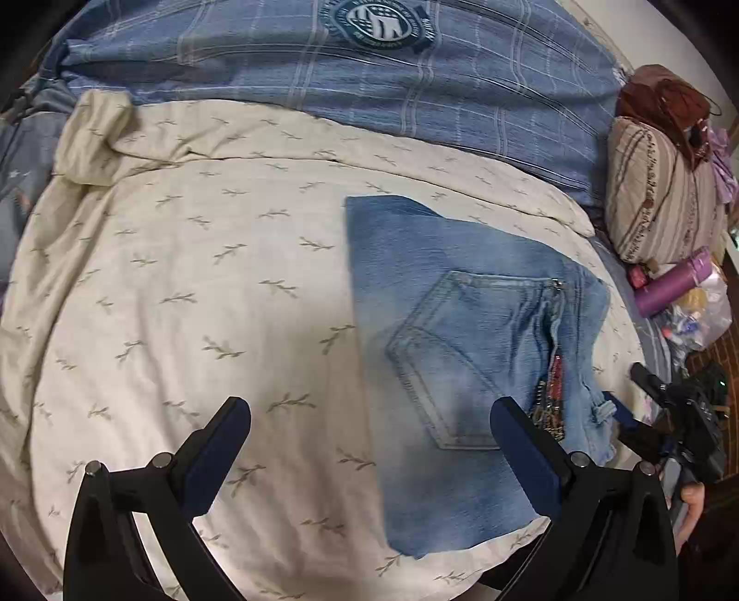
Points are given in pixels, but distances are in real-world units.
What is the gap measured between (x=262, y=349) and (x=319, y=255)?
0.083m

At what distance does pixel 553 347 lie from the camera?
0.500ft

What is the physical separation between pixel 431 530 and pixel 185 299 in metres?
0.204

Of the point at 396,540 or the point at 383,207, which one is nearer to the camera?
the point at 396,540

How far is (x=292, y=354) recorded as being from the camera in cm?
16.7

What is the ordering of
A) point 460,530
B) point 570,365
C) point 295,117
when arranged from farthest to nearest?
point 295,117, point 570,365, point 460,530

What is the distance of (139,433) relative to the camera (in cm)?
11.5

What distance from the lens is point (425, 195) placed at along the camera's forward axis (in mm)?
281

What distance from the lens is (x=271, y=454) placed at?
0.139 metres

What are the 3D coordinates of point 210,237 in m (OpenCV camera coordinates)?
(-0.123, -0.062, 0.191)

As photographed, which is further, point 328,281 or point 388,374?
point 328,281

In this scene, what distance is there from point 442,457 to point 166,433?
154mm

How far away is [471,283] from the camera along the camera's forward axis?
0.162m

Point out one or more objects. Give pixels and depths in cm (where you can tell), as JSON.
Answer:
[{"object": "purple bottle", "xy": [674, 282]}, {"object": "folded jeans", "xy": [467, 364], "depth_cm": 14.6}, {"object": "striped pillow", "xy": [660, 203]}, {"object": "cream leaf-print sheet", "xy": [208, 301], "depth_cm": 16.7}, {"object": "blue plaid blanket", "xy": [369, 83], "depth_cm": 27.0}]

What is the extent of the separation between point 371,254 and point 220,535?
0.631ft

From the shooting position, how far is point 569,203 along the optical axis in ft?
1.274

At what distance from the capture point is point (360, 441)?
155 mm

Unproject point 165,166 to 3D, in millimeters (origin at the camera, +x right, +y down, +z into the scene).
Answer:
(-217, -161, 213)
